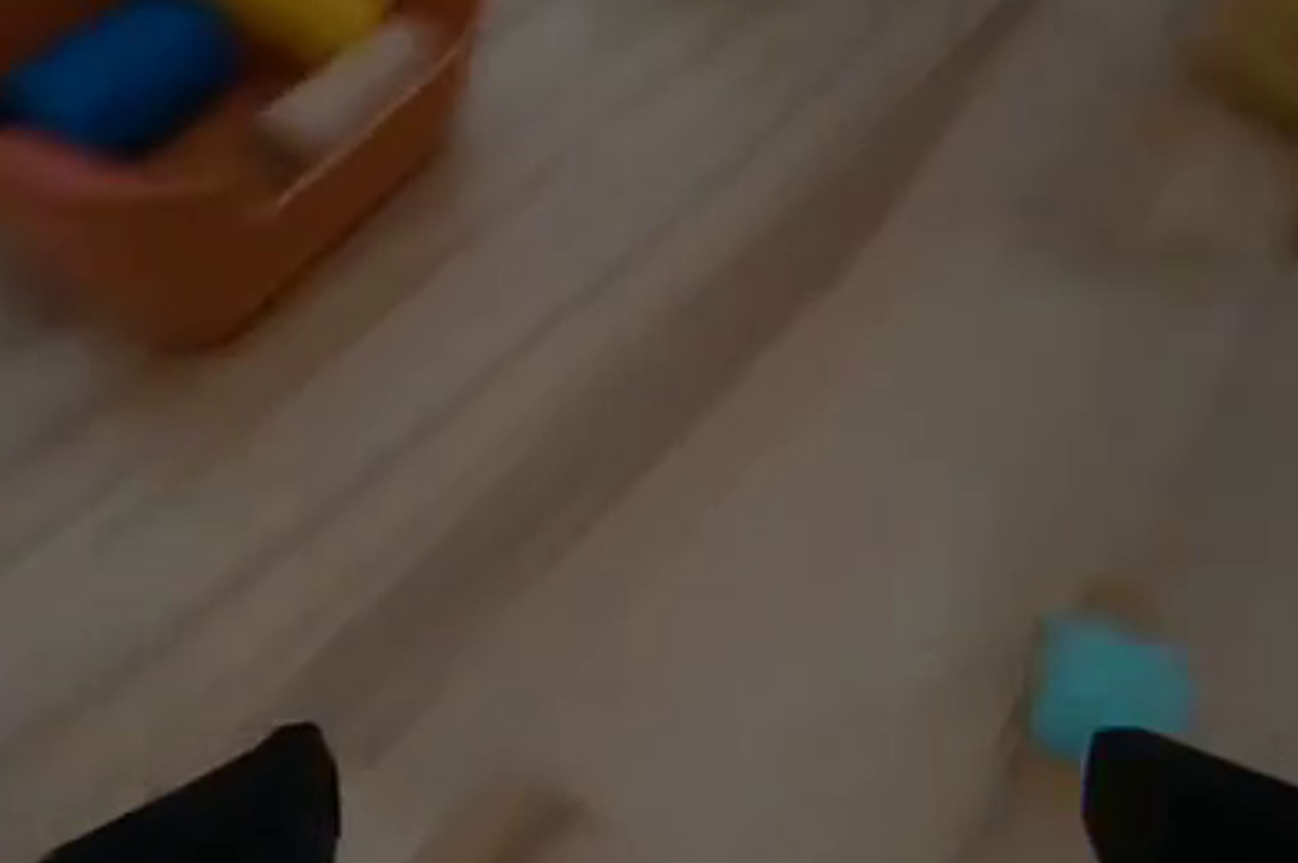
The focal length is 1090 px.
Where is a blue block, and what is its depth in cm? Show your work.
Pixel: (1112, 684)
Edges: (1042, 682), (1190, 709)
Size in pixels = √((1190 − 1042)² + (709 − 682)²) = 150 px
True size ≈ 3.4 cm
Depth = focal length × true size / size in pixels = 1090 × 3.4 / 150 = 24.7 cm
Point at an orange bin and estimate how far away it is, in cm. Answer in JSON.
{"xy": [168, 235], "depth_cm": 23.9}
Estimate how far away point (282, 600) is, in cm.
24.4
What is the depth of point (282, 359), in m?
0.277
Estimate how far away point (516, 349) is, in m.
0.292
